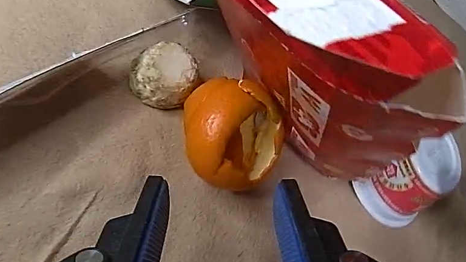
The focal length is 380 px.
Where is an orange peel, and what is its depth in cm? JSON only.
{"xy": [234, 133], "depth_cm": 15.6}
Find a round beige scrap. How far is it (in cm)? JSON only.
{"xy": [163, 74], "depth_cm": 18.2}
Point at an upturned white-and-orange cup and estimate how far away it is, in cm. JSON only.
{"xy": [411, 181], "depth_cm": 18.7}
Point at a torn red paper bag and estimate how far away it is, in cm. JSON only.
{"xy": [314, 26], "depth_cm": 6.3}
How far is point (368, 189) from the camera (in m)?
0.209
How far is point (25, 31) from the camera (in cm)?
17.7
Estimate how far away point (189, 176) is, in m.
0.182
